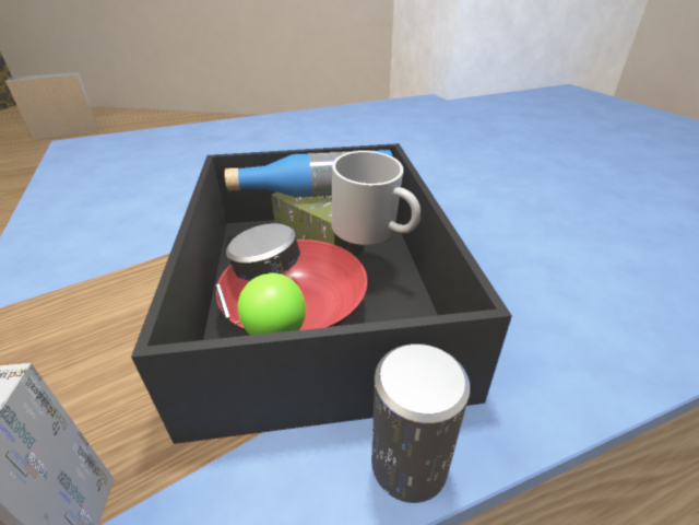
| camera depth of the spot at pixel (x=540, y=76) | 137.4 cm |
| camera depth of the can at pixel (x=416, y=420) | 26.3 cm |
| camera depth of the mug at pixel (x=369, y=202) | 46.5 cm |
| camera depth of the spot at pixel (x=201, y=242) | 50.7 cm |
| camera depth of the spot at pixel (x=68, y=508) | 28.7 cm |
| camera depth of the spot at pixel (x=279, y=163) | 56.2 cm |
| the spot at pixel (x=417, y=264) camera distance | 57.5 cm |
